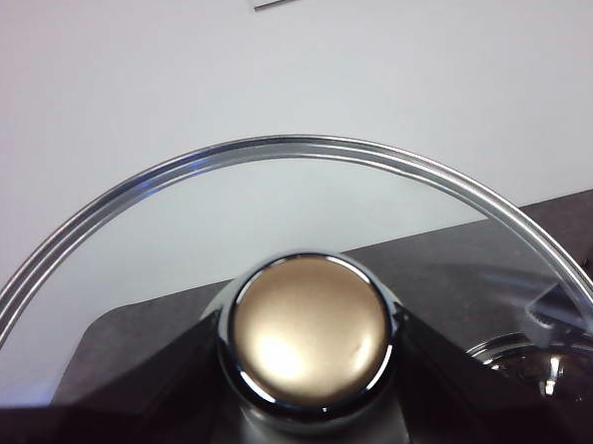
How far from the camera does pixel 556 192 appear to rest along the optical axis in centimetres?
88.3

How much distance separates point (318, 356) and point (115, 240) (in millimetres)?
797

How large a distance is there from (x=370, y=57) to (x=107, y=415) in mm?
763

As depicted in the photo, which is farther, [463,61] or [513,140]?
[513,140]

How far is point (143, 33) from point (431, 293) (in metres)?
0.615

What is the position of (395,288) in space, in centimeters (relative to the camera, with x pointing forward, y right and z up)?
(72.9, 16.1, -10.9)

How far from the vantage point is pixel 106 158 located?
2.613ft

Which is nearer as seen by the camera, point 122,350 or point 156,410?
point 156,410

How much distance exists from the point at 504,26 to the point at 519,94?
0.119 meters

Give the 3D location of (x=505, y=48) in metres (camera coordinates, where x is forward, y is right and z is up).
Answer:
(0.755, 0.349, 0.290)

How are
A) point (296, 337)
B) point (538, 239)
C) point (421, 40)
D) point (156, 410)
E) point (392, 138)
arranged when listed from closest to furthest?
point (156, 410) < point (296, 337) < point (538, 239) < point (421, 40) < point (392, 138)

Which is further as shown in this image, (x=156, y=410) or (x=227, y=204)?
(x=227, y=204)

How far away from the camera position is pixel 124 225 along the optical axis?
82.4 centimetres

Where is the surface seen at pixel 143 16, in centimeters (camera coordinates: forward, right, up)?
(73.3, -24.2, 32.6)

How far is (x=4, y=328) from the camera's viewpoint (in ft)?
0.553

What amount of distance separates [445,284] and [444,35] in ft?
1.335

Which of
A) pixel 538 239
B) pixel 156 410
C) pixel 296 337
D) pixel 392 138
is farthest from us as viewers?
pixel 392 138

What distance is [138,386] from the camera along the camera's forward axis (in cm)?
8.7

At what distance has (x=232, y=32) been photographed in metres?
0.737

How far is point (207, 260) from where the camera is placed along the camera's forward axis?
0.861 meters

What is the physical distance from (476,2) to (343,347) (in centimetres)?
77.9

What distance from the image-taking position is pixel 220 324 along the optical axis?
0.387ft

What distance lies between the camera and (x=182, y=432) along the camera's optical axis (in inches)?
3.82
